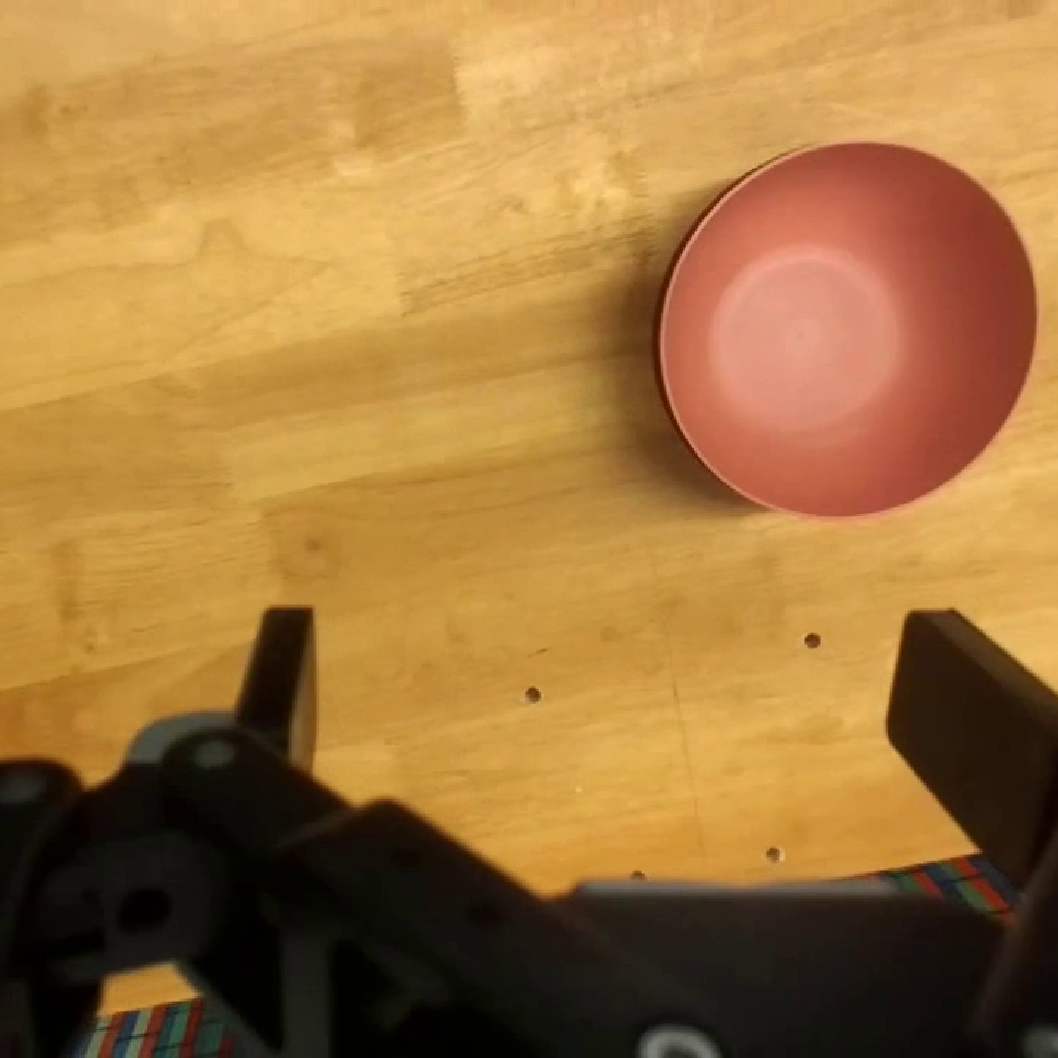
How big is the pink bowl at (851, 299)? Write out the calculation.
Real size ≈ 17.5 cm
Edges: (659, 330), (1035, 330)
Size in pixels = 1035 − 659 = 376 px
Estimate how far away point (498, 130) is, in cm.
55.0
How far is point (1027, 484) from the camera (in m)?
0.587
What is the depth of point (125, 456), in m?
0.590
